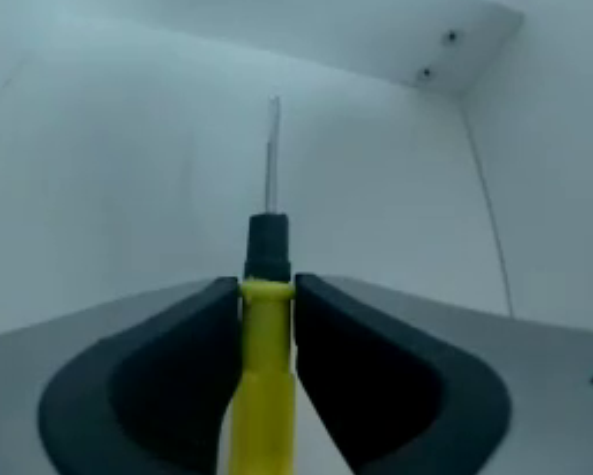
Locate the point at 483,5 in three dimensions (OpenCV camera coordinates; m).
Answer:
(0.123, -0.134, 0.170)

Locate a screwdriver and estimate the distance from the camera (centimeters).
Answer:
[261,402], 11.2 centimeters

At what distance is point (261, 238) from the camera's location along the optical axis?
0.115m

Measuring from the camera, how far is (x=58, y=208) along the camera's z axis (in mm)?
150

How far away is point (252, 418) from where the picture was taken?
0.363ft

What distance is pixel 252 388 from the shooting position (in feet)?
0.366

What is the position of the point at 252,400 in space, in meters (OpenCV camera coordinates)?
(-0.013, 0.051, 0.111)

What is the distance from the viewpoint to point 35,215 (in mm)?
145

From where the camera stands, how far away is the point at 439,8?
0.173 m

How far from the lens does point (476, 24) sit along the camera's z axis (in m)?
0.183

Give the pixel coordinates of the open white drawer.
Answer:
(109, 111)

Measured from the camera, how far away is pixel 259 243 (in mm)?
114
